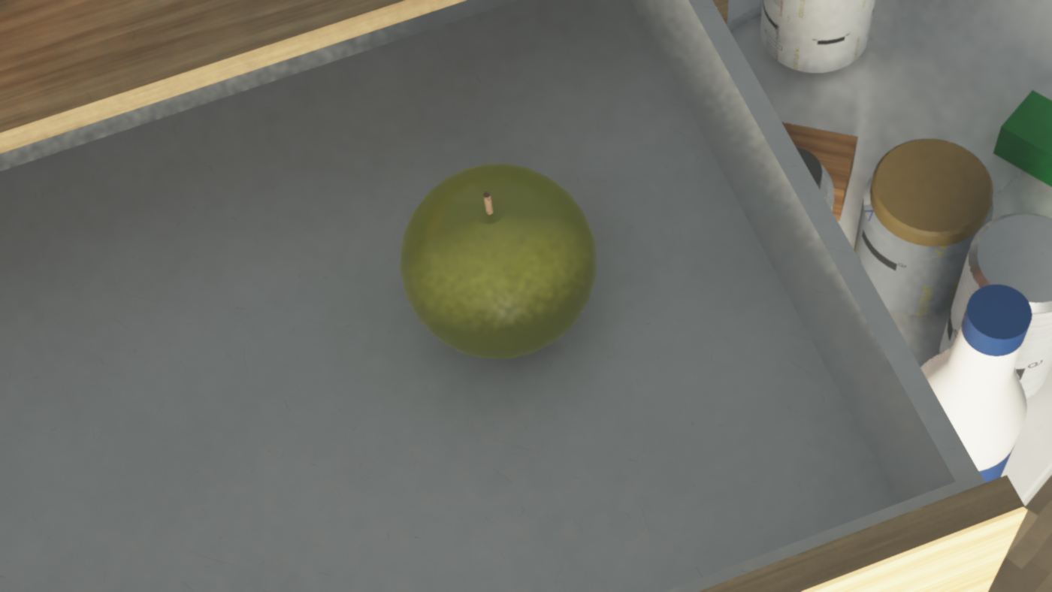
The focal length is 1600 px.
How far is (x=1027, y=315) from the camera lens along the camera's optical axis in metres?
0.75

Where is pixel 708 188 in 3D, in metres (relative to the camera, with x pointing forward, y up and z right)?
(0.618, 0.041, 0.071)

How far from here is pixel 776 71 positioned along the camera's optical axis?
1.12m

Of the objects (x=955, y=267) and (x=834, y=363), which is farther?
(x=955, y=267)

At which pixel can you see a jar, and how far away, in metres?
[922,222], 0.938 metres

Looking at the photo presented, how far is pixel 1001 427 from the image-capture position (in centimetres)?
80.9

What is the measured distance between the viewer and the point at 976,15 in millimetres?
1133

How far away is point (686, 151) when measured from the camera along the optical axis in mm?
628

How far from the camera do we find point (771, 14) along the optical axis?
1.09m

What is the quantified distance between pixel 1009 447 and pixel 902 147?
21.8 centimetres

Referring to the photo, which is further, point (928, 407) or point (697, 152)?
point (697, 152)

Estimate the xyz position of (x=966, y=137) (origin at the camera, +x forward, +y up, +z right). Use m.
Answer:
(1.081, 0.107, 0.297)

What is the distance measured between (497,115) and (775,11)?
48.8cm

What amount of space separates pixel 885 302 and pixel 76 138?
0.55 metres

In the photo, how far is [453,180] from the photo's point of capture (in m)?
0.56

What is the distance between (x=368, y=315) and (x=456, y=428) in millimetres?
59

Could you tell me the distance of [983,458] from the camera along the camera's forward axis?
2.704 ft

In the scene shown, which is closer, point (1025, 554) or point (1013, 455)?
point (1013, 455)
